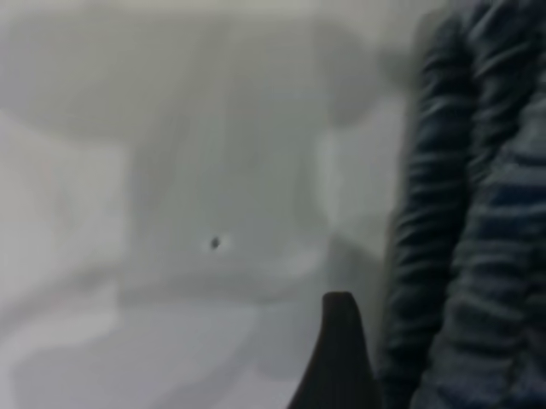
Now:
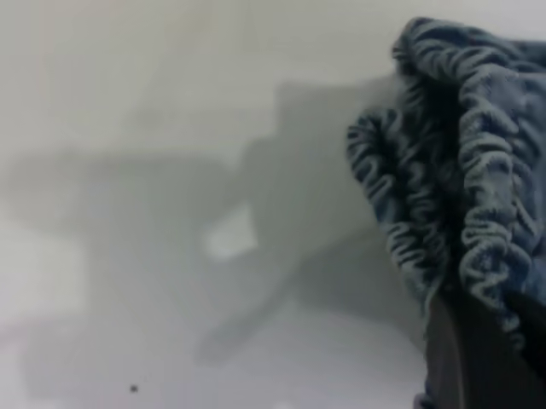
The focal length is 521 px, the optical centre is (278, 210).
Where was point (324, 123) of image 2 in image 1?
out of view
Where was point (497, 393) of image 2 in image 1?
on the gripper
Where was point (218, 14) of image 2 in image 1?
out of view
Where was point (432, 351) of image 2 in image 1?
on the gripper
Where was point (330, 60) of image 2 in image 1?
out of view
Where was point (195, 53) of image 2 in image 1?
out of view
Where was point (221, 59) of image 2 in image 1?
out of view
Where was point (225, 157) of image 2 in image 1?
out of view
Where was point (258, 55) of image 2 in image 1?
out of view
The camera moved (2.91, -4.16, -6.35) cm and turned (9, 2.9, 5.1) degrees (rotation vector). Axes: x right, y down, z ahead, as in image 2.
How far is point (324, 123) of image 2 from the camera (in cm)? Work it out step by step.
In image 1: out of view, so can't triangulate
Depth by eye: about 31.4 cm
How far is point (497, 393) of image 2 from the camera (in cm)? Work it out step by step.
In image 1: it moves with the camera, so can't triangulate
Depth by eye: about 8.5 cm
